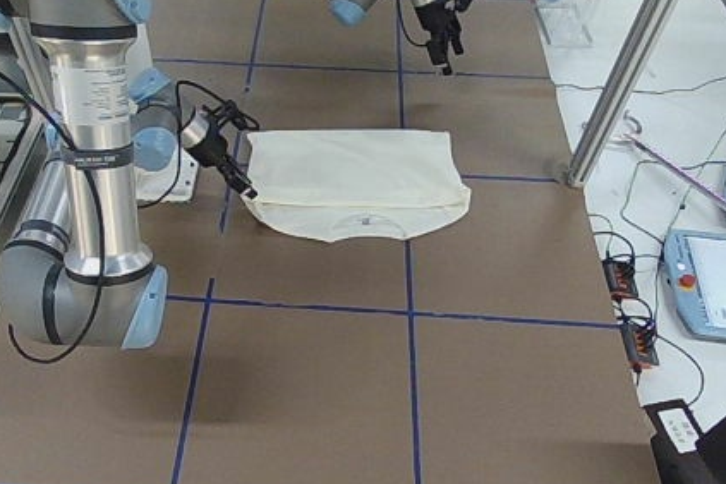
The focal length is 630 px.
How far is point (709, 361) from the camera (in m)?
1.29
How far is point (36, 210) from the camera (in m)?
0.96
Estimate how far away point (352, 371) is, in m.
1.16
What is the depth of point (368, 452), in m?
1.07
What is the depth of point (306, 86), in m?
1.65
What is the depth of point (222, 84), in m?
1.66
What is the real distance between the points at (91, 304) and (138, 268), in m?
0.08
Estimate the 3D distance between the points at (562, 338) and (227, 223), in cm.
71.8
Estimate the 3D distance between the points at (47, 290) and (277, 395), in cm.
45.1
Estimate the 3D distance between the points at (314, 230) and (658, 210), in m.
0.87
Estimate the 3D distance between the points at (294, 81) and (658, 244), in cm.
97.9
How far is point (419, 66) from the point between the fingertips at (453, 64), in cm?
16.7
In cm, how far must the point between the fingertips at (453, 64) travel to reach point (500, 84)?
17.3
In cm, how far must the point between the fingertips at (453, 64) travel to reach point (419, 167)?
32.1
